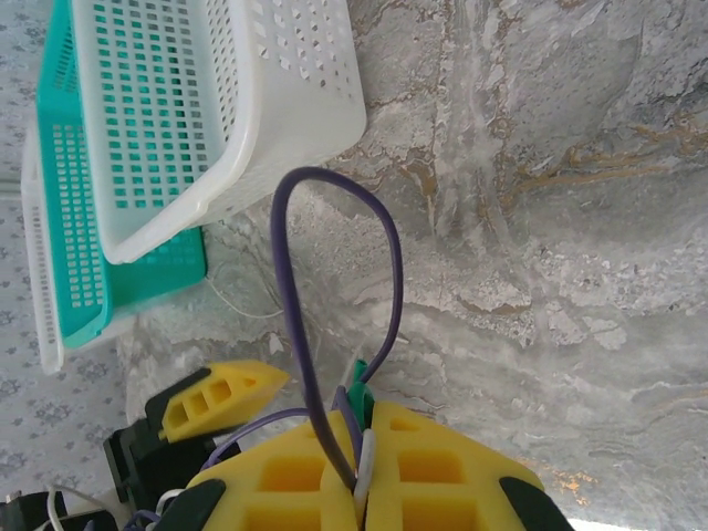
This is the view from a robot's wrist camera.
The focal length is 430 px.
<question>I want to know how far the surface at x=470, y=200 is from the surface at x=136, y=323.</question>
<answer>My estimate is 60 cm.</answer>
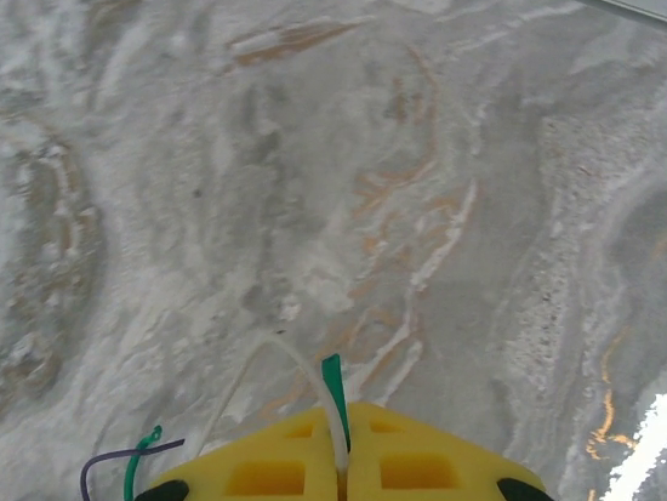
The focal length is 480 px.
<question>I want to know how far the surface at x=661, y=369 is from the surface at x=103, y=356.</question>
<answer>My estimate is 19 cm.</answer>
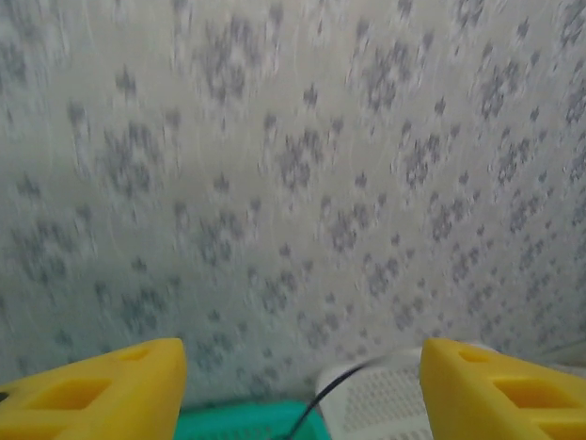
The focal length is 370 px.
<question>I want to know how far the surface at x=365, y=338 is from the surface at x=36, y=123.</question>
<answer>My estimate is 37 cm.</answer>
